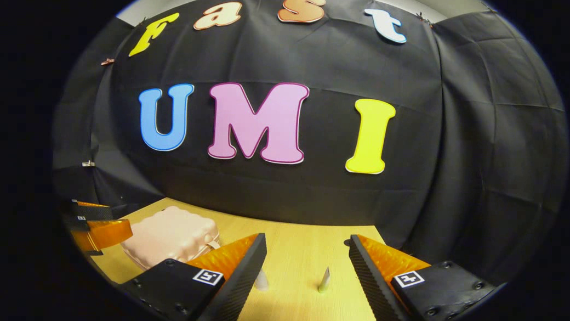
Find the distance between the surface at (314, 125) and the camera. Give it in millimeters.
568 millimeters.
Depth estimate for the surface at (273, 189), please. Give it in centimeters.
65.3 centimeters.
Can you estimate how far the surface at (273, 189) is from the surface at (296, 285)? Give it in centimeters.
39.3 centimeters.
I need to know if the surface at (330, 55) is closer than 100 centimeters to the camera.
Yes.
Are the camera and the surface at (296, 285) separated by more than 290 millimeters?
Yes.
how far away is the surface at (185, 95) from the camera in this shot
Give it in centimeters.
56.1 centimeters.
